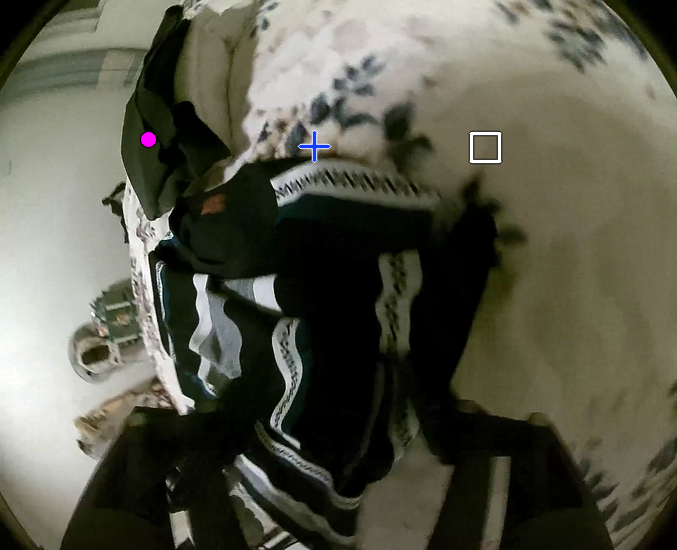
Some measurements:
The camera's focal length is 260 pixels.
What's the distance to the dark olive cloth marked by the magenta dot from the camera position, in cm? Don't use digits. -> Sixteen centimetres.
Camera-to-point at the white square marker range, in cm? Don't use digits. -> Ten centimetres.
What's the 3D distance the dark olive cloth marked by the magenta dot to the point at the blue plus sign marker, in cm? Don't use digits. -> Seventeen centimetres.
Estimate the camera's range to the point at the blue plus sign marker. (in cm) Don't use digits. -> Sixteen centimetres.
